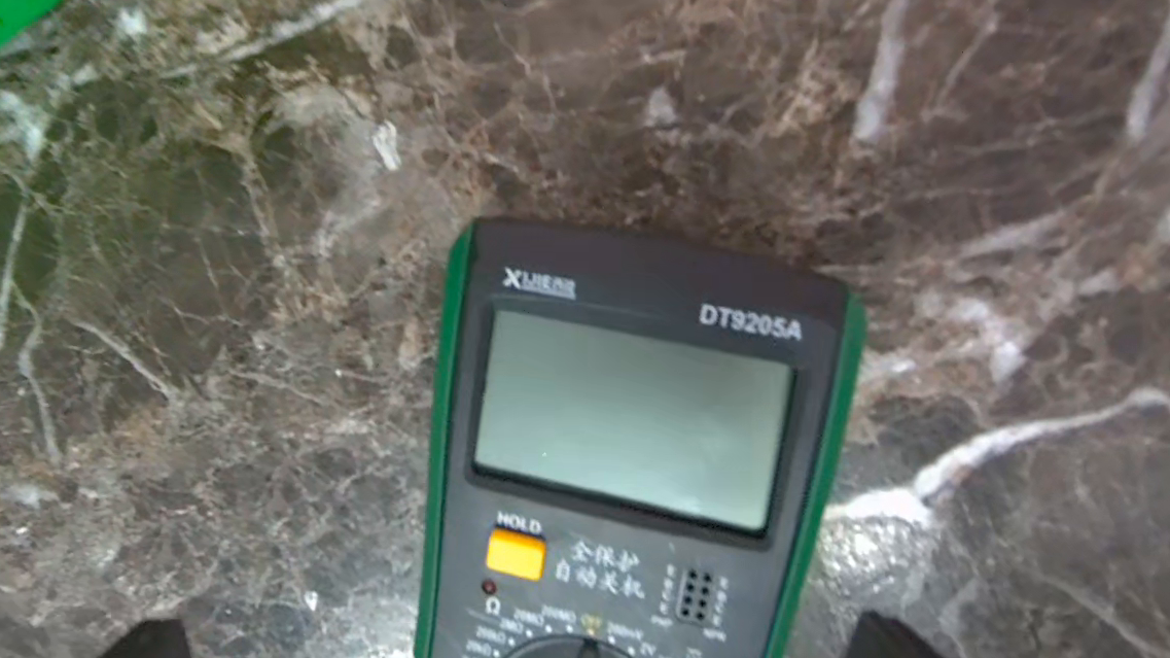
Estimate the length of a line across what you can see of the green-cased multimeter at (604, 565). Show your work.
Physical span ~ 8.1 cm
Edge pixels: (425, 549), (800, 584)
Span in the image = sqrt((800 - 425)**2 + (584 - 549)**2) = 377 px
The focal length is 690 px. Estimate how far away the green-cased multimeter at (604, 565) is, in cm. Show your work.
Depth = focal length * physical span / span in the image = 690 * 8.1 / 377 = 14.8 cm
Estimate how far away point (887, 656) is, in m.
0.09
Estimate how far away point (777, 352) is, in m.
0.14
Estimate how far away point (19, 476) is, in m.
0.21
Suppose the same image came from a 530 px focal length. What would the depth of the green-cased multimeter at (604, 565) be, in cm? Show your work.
Depth = focal length * physical span / span in the image = 530 * 8.1 / 377 = 11.4 cm
